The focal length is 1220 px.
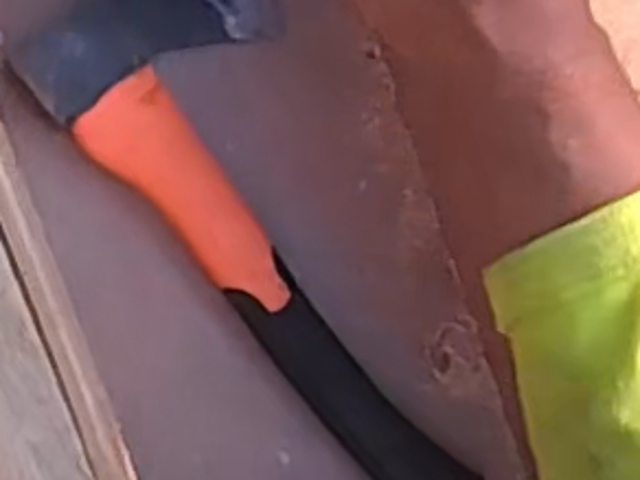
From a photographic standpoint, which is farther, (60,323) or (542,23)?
(60,323)

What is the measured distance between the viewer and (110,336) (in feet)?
1.963

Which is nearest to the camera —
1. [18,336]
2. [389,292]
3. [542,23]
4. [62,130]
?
[542,23]

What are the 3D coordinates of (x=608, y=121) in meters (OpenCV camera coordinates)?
(0.079, -0.033, 0.340)

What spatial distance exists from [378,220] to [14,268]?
26.3cm

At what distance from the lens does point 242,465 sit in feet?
2.050

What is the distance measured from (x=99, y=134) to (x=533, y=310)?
0.967ft

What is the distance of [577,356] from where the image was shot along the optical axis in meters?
0.341

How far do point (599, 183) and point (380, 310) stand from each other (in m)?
0.323

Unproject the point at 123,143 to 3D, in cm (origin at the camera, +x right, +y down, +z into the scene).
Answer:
(-9.5, -4.7, 58.6)

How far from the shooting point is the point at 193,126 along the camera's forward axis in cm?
61.3

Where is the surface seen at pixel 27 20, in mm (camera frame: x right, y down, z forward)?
(-144, -108, 593)

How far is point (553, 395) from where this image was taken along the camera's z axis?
0.355 meters

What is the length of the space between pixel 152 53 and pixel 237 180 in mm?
79

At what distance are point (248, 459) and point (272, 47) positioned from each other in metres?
0.211

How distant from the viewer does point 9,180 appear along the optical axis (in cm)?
42.7

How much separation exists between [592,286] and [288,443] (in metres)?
0.323

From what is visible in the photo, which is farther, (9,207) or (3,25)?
(3,25)

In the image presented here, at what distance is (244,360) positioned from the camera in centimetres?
61.7

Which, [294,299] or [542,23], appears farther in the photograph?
[294,299]

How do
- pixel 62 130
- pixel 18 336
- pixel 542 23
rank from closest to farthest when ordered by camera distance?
pixel 542 23, pixel 18 336, pixel 62 130

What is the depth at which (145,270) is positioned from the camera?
0.600 metres

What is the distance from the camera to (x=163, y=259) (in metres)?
0.602
